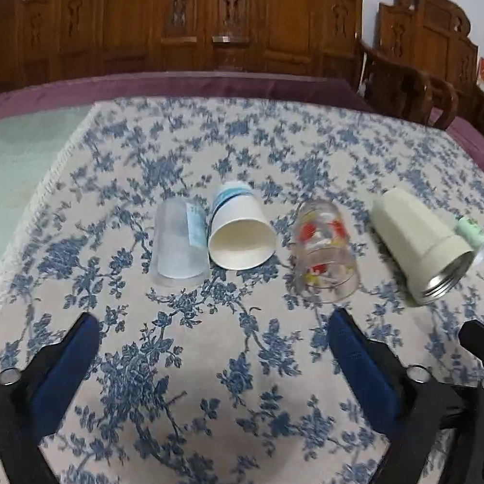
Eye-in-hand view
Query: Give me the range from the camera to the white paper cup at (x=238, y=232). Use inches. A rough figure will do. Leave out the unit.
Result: 11
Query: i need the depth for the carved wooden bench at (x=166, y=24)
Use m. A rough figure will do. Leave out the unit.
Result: 1.04
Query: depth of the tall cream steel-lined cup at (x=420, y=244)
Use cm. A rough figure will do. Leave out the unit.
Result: 27
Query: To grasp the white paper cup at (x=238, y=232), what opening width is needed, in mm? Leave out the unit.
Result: 62
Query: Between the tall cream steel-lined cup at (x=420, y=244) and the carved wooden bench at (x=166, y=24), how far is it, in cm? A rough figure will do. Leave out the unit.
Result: 126
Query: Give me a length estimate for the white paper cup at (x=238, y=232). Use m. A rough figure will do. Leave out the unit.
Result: 0.09
